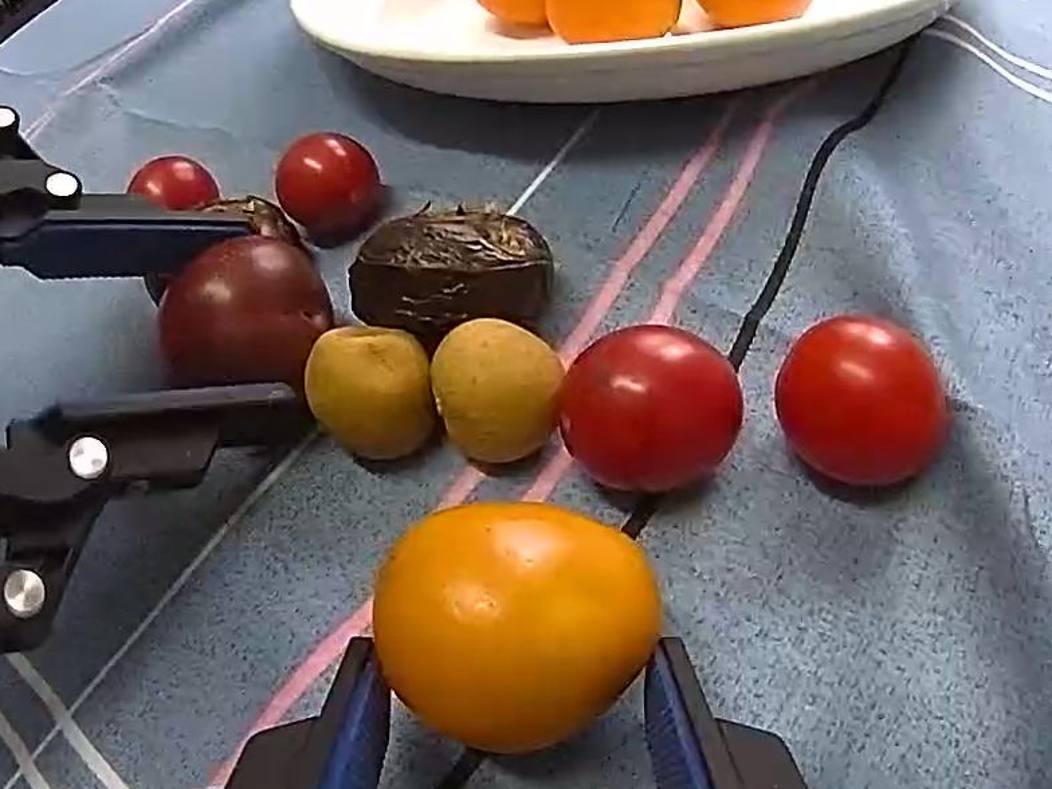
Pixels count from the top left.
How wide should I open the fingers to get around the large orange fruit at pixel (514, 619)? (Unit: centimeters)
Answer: About 4.0 cm.
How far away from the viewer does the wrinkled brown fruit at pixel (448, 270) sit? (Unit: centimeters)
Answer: About 16.0 cm.
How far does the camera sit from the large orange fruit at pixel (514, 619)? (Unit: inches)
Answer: I'd say 4.0 in.
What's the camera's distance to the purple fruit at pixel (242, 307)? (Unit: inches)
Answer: I'd estimate 6.3 in.
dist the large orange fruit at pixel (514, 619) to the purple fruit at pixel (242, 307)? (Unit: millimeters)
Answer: 96 mm or so.
